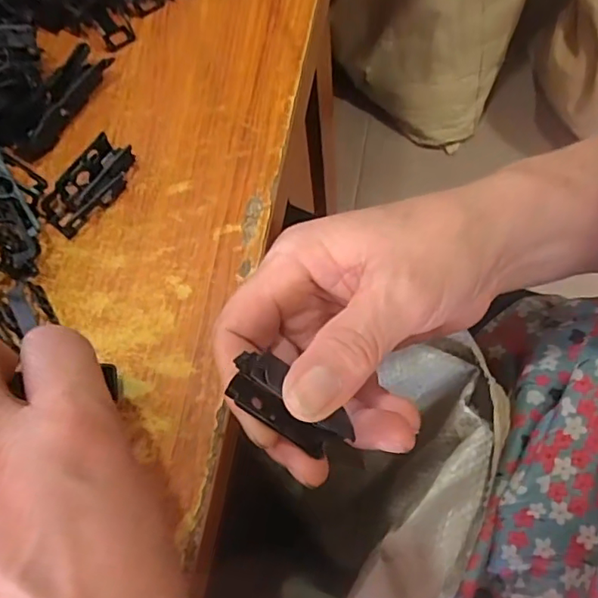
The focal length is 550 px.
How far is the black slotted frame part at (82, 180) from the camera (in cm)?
27.4
